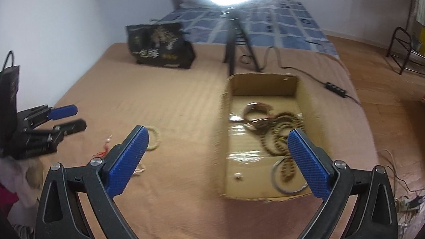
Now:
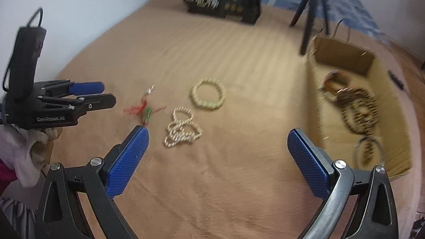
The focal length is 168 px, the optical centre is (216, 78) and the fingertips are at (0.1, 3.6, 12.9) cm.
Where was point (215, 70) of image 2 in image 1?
[153, 117]
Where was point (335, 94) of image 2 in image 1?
[253, 125]
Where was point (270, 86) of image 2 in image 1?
[195, 125]
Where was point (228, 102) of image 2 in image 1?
[163, 144]
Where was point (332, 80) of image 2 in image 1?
[252, 111]
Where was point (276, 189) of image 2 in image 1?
[201, 205]
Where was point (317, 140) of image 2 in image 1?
[230, 168]
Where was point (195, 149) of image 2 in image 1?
[141, 179]
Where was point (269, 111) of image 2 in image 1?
[194, 147]
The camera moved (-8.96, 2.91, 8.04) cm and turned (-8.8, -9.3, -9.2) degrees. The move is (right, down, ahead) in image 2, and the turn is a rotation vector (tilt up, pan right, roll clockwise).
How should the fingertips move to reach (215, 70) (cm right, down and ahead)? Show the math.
In image 1: (153, 117)
Lens distortion: too large to triangulate
Depth by eye ≈ 31.4 cm
Right of the camera = (x - centre x) × depth / focal length = (215 - 216) × 31.4 / 168 = -0.2 cm
Down from the camera = (y - centre y) × depth / focal length = (70 - 78) × 31.4 / 168 = -1.5 cm
Offset = (right, down, depth) - fingertips = (-0.2, -1.5, 31.4) - (0.1, 3.6, 12.9) = (-0.3, -5.1, 18.5) cm
Between the fingers? no
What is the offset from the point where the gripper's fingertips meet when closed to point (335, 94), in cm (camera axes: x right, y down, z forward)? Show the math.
In image 1: (253, 125)
Lens distortion: too large to triangulate
Depth by eye ≈ 22.8 cm
Right of the camera ≈ 20.0 cm
Down from the camera ≈ 2.8 cm
Offset = (right, down, depth) - fingertips = (20.0, 2.8, 22.8) - (0.1, 3.6, 12.9) = (19.9, -0.8, 9.9) cm
Between the fingers? no
